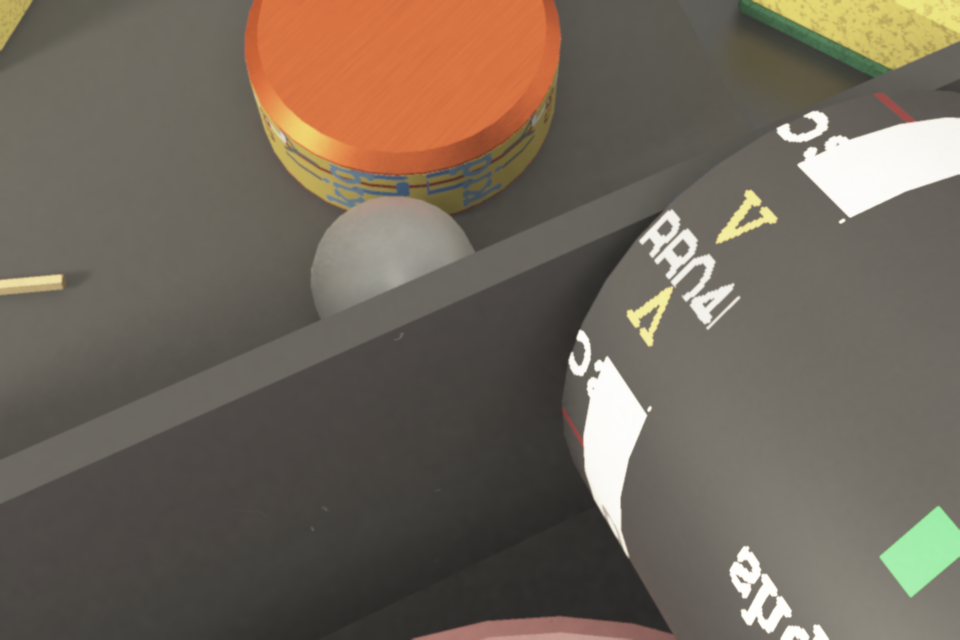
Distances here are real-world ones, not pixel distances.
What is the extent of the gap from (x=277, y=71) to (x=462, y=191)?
58 mm

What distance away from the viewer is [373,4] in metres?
0.34

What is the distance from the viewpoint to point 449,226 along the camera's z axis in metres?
0.32

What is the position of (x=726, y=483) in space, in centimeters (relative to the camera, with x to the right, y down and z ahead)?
(2.7, 1.8, 14.2)

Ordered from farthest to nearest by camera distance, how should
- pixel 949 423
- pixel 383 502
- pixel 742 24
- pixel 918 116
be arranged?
pixel 742 24
pixel 383 502
pixel 918 116
pixel 949 423

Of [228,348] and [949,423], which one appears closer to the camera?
[949,423]

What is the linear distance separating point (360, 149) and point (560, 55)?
83 mm

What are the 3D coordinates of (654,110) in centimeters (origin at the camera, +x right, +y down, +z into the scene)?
(5.1, -6.1, 37.0)

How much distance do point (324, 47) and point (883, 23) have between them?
154 millimetres

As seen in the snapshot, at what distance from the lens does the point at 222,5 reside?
384 millimetres

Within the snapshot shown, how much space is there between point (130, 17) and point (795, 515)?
0.31 metres

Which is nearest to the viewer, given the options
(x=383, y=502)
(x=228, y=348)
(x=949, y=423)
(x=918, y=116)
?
(x=949, y=423)

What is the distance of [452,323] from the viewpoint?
0.17m

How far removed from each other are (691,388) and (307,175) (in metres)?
0.21

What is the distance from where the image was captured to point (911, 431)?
128 millimetres

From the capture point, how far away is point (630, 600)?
31.4 cm

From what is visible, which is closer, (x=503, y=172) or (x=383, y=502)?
(x=383, y=502)

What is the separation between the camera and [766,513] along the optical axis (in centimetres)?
13.6

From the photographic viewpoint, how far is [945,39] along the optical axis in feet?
1.13

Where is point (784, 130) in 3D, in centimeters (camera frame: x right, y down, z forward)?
(3.8, -2.4, 15.9)

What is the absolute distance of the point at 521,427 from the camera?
0.23 m
